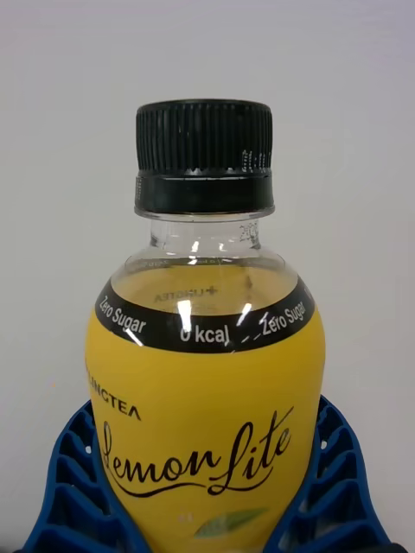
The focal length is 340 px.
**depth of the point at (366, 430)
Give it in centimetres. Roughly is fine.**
23 centimetres

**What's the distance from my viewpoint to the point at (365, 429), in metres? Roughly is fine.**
0.23 metres

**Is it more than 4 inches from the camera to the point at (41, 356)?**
yes

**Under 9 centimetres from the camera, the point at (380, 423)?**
no

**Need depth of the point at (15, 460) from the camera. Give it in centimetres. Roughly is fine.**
25 centimetres

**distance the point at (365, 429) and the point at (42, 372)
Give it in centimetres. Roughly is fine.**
23 centimetres

